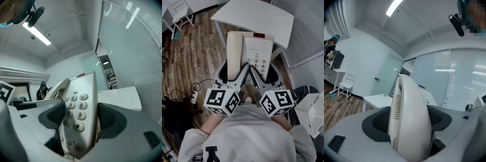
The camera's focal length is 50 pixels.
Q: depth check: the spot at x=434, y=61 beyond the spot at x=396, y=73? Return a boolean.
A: false
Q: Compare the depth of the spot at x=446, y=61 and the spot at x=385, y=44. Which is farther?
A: spot at x=385, y=44
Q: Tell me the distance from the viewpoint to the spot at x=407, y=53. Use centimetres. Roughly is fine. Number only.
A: 238
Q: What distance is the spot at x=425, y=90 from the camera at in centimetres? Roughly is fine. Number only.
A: 17
